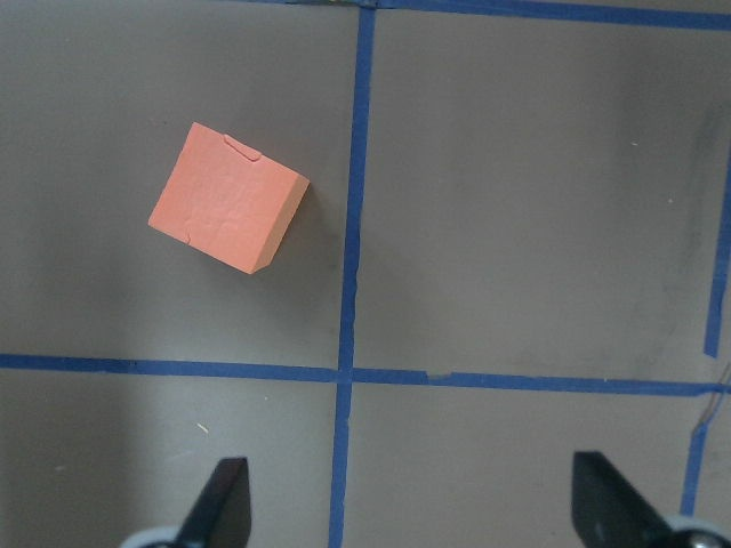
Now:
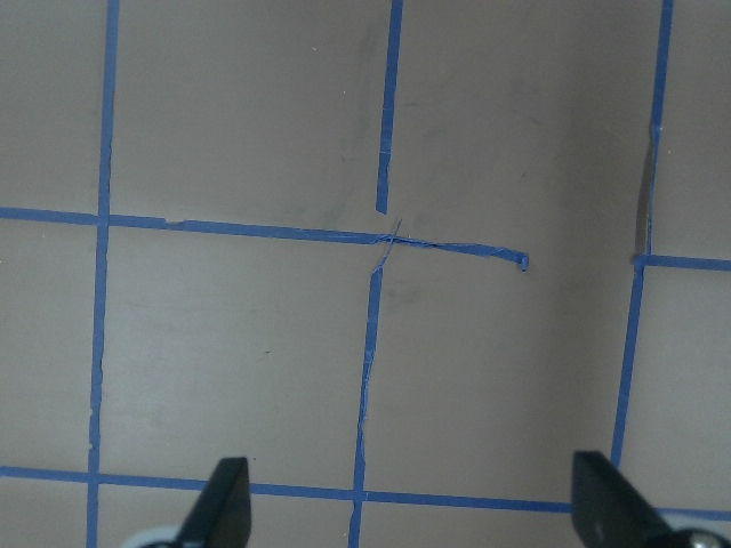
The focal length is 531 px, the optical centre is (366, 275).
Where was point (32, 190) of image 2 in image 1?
[250, 338]
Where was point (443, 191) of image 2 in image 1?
out of view
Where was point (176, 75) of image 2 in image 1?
[446, 184]
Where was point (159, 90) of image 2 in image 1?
[423, 204]
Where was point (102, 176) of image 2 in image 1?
[343, 318]
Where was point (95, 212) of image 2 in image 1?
[335, 367]
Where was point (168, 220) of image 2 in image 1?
[429, 373]
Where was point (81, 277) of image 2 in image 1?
[314, 448]
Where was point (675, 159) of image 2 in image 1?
out of view
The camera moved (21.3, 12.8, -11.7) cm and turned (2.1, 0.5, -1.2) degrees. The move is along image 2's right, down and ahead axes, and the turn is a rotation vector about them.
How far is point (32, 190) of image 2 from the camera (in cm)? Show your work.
Match in image 1: (250, 338)
Lens distortion: small
With the camera's turn undone = (250, 338) rotated by (-2.1, -0.5, 1.2) degrees = (243, 355)
Disparity in x = 243 - 32 = 211 px
Pixels from centre = 243 - 366 = -123 px
Depth = (focal length × move right - pixels from centre × move ahead) / disparity = (531 × 21.3 - (-123) × (-11.7)) / 211 = (11310.3 - 1439.1) / 211 = 9871.2 / 211 = 46.8 cm
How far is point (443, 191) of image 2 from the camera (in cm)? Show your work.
Match in image 1: out of view, so can't triangulate
Depth ≈ 47.0 cm
